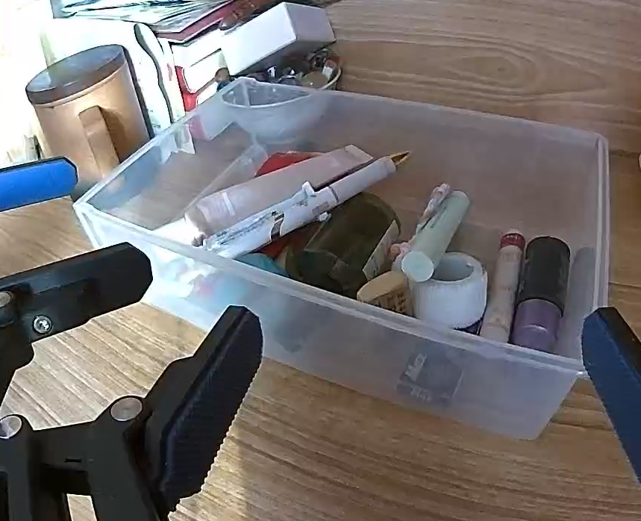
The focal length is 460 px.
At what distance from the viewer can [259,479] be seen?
0.194m

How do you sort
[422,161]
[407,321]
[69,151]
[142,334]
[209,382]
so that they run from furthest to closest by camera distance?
[69,151]
[422,161]
[142,334]
[407,321]
[209,382]

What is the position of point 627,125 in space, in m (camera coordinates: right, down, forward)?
(0.248, -0.106, 0.303)

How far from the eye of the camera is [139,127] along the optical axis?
0.349 m

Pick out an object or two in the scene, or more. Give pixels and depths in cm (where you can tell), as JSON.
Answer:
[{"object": "white pen", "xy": [346, 184], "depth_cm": 25.2}, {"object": "clear plastic bin", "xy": [570, 371]}, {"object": "pale green tube", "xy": [439, 233], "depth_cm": 23.1}]

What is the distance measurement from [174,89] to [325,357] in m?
0.278

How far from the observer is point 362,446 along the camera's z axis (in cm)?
19.9

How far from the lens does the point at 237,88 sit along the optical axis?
0.316 m

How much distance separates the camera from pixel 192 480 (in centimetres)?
7.8

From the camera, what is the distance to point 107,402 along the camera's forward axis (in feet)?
0.757

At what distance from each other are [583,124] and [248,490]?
356mm

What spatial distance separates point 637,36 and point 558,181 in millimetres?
148

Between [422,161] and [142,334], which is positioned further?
[422,161]

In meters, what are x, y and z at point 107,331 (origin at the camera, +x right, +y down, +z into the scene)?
(-0.136, 0.048, 0.268)

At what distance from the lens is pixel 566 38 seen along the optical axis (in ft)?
0.935

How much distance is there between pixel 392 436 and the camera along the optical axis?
0.657 feet

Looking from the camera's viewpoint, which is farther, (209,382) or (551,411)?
(551,411)

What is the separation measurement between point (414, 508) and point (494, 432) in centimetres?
5.1
